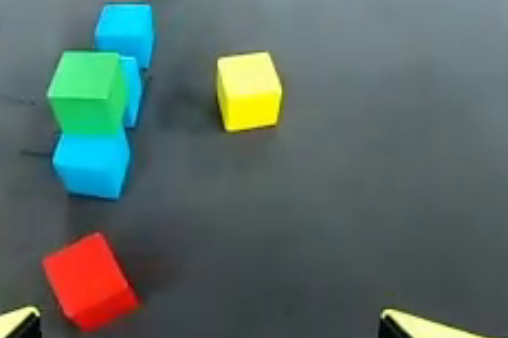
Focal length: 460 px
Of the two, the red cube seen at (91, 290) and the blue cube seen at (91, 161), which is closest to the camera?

red cube

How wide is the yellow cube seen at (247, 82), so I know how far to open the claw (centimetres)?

3.3

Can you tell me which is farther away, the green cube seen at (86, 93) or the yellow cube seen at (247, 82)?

yellow cube

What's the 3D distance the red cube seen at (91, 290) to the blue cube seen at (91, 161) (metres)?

0.064

